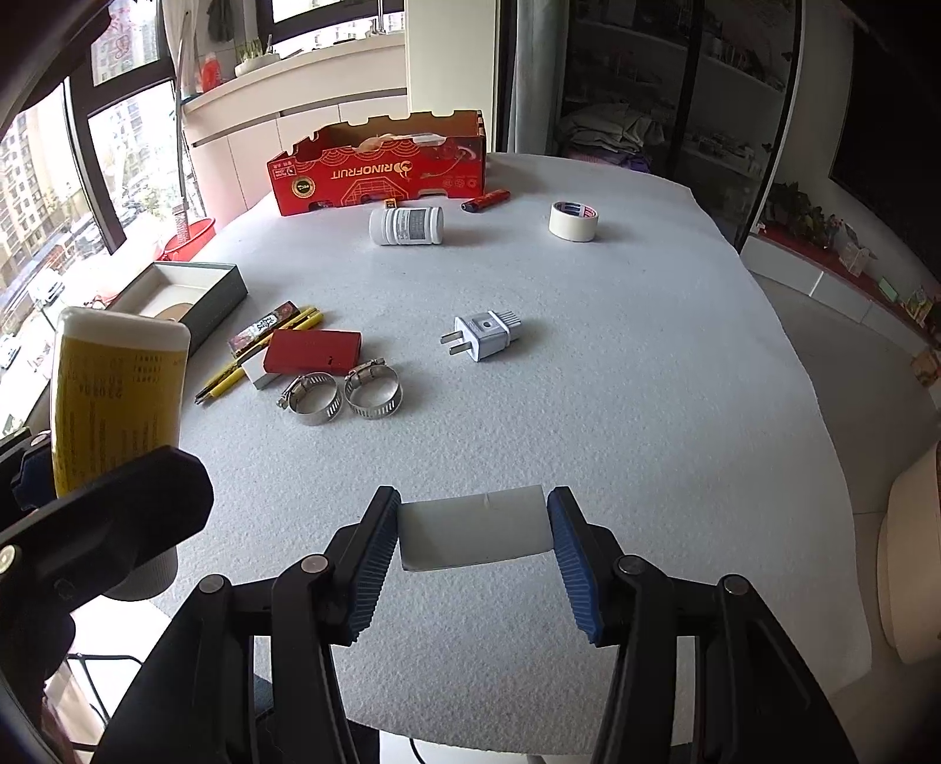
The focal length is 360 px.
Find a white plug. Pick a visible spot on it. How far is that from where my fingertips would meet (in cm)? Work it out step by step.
Where the fingertips would meet: pixel (477, 501), depth ≈ 12.9 cm
White plug: pixel (488, 332), depth ≈ 24.0 cm
Forward = object depth − fingertip depth = 24.0 − 12.9 = 11.1 cm
Right of the fingertips ≈ 0.8 cm
Down from the fingertips ≈ -8.3 cm
Total distance = √(forward² + right² + down²) = √(11.1² + 0.8² + (-8.3)²) = 13.9 cm
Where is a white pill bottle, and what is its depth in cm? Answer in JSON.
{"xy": [400, 224], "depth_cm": 31.4}
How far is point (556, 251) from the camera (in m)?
0.34
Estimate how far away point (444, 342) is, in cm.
24.6
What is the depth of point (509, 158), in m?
0.55
